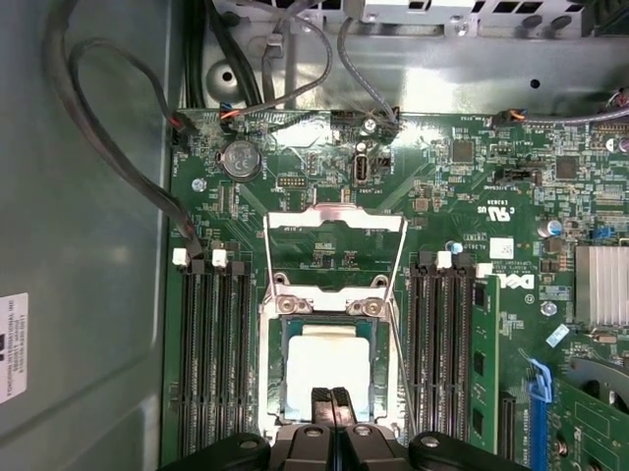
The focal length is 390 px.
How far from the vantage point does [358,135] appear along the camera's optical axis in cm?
21.7

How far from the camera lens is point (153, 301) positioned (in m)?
0.205

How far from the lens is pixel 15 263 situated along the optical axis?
0.364ft

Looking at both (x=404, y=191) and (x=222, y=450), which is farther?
(x=404, y=191)

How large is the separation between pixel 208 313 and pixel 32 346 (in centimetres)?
9.6

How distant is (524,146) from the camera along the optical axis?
0.706 feet

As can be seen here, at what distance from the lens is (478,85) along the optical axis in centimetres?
23.1

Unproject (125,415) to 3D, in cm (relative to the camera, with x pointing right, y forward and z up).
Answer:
(-8.9, 18.0, -8.2)

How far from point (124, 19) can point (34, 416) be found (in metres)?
0.157

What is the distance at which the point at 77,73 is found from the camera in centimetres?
12.5

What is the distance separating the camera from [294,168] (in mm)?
217

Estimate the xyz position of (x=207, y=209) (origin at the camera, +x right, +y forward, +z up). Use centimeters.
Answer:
(-6.0, 21.7, 1.7)

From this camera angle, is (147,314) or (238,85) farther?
(238,85)

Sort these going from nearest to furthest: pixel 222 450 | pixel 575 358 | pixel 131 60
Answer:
pixel 222 450 → pixel 131 60 → pixel 575 358

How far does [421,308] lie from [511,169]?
92 millimetres

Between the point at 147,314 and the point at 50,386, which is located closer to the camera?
the point at 50,386

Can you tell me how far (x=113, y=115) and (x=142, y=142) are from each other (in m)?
0.026

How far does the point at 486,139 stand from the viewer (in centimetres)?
21.6

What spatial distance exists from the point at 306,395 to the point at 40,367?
0.121m

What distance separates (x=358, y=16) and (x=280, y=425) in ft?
0.645

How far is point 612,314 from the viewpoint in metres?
0.200

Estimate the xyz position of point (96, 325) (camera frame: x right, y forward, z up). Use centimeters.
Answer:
(-8.7, 15.4, -3.4)

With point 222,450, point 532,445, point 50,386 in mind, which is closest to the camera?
point 222,450
